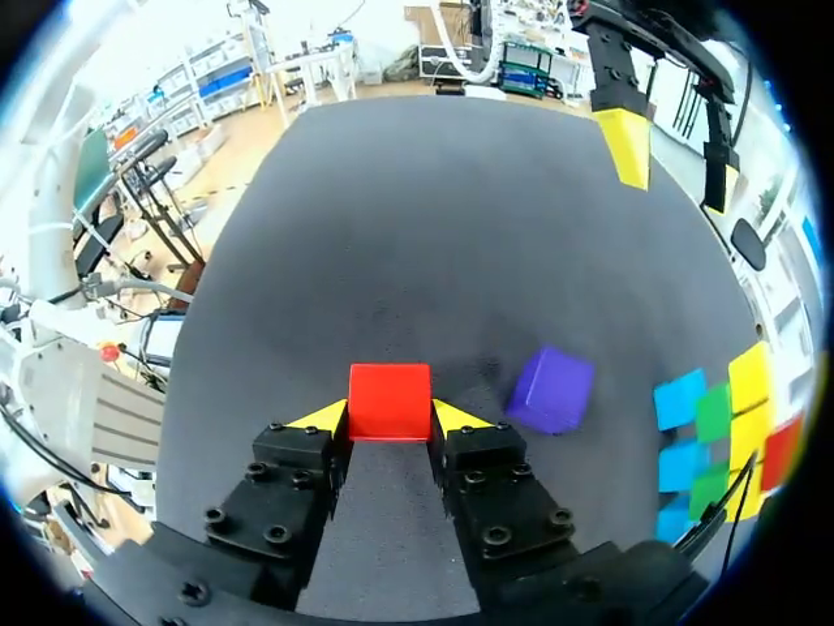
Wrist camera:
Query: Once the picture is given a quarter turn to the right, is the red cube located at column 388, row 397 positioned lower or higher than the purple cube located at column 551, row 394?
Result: higher
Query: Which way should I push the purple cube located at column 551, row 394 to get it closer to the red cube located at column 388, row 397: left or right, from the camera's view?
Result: left
